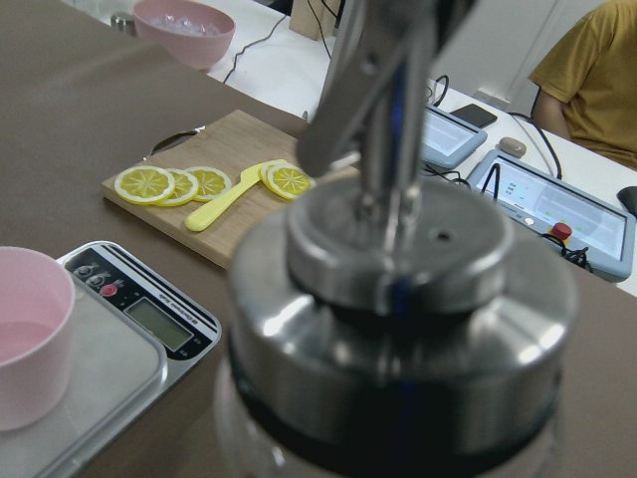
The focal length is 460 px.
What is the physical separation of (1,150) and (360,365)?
1.680 ft

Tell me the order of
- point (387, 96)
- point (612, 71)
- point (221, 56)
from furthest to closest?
1. point (612, 71)
2. point (221, 56)
3. point (387, 96)

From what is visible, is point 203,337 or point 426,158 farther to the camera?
point 426,158

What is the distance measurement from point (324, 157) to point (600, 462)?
40.3cm

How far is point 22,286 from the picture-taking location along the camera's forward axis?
25.8 cm

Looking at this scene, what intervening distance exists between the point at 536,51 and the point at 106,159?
6.942ft

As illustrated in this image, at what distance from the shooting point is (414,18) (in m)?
0.106

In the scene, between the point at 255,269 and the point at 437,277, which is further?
the point at 255,269

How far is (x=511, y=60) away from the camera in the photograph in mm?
2133

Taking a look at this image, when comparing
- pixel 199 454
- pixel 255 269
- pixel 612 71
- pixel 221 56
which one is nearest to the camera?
pixel 255 269

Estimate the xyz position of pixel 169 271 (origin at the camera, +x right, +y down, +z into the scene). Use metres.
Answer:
(-0.137, 0.031, 0.420)

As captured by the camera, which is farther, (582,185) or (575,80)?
(575,80)

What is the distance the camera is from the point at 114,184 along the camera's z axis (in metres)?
0.454

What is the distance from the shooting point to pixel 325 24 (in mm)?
1230

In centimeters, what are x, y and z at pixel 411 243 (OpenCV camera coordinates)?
(2.8, 0.2, 14.1)

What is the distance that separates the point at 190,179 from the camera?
1.578 feet

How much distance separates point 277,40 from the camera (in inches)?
46.61

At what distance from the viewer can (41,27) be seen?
703 mm

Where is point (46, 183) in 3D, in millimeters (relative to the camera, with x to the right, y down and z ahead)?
(-276, -54, 464)

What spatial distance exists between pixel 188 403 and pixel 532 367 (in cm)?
26.9

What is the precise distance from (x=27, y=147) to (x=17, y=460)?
36.1 centimetres

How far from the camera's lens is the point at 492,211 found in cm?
15.8

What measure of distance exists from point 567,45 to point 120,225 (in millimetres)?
1452
